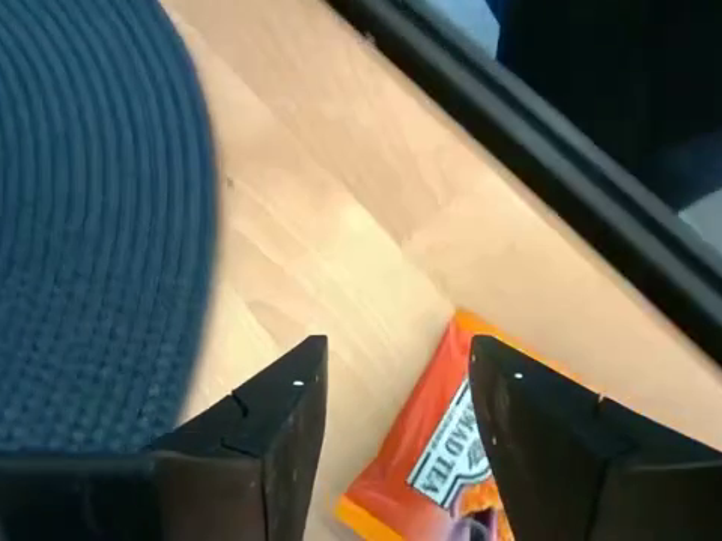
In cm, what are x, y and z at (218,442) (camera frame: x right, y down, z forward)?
(-1.8, 2.1, 6.0)

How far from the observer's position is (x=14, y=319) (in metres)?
0.136

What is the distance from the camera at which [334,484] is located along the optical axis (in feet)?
0.412

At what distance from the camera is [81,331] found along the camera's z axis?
5.30 inches

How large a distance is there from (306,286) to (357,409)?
39 mm

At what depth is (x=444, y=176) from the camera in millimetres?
165

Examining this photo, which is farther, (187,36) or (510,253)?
(187,36)

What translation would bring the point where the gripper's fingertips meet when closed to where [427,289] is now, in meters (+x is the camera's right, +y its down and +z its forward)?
(0.011, -0.014, 0.039)

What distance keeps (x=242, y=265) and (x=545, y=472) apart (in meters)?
0.103

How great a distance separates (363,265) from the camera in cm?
15.1

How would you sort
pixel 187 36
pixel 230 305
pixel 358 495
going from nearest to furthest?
pixel 358 495 < pixel 230 305 < pixel 187 36

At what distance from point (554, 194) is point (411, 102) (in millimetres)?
60

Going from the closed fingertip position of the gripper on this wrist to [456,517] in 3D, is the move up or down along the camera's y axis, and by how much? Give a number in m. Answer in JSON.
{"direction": "down", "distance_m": 0.043}

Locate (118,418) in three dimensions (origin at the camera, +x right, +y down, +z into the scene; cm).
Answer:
(-6.4, 3.9, 12.6)

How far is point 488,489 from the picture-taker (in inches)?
4.91

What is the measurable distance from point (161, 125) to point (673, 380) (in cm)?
17.8

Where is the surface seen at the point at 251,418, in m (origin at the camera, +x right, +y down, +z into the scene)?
(-0.015, 0.020, 0.066)

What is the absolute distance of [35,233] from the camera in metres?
0.146

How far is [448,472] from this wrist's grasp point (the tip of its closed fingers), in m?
0.039

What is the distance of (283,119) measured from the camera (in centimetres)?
17.2

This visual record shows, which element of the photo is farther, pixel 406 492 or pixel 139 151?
pixel 139 151

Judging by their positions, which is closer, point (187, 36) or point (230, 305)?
point (230, 305)

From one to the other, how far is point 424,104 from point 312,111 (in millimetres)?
41

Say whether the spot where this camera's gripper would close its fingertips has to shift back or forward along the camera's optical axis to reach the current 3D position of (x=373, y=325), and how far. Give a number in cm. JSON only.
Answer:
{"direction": "forward", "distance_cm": 3.4}

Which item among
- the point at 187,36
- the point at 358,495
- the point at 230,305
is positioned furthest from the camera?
the point at 187,36

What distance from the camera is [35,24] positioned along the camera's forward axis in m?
0.178
